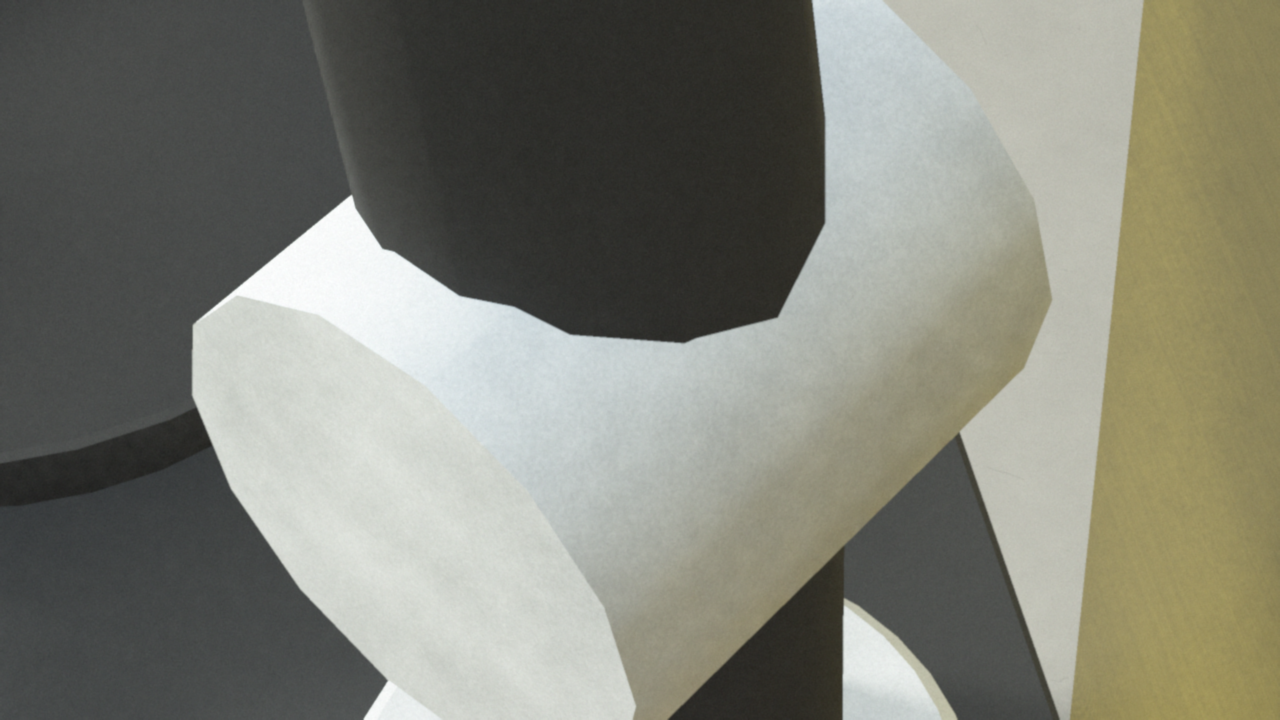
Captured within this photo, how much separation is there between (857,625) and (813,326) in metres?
0.183

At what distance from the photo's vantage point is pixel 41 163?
32.72 inches

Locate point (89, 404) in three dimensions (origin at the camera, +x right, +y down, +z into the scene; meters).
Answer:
(-0.130, 0.010, 0.780)

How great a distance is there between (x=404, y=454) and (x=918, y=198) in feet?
0.306

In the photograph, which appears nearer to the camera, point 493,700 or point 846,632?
point 493,700

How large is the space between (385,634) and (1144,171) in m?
0.848

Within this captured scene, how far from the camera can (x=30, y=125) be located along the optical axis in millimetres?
840

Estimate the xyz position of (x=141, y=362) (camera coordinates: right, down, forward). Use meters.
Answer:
(-0.119, 0.001, 0.788)

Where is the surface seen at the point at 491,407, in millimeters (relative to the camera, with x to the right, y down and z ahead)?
(-22, 7, 494)

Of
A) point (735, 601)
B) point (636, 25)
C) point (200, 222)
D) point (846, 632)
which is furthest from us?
point (200, 222)

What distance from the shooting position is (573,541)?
495mm

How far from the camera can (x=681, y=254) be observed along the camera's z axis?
1.626 ft

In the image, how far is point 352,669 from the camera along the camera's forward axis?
2.406 feet

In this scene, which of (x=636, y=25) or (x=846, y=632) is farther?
(x=846, y=632)

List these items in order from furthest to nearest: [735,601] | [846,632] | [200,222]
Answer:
[200,222]
[846,632]
[735,601]

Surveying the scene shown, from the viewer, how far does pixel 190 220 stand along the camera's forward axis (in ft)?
2.679

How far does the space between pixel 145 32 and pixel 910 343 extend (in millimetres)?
377

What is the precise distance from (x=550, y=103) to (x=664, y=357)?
54 mm

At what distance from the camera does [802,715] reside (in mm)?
600

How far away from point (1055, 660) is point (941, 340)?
1269mm

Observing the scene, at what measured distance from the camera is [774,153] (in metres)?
0.498

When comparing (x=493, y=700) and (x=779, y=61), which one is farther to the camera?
(x=493, y=700)

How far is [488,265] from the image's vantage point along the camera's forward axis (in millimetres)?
497
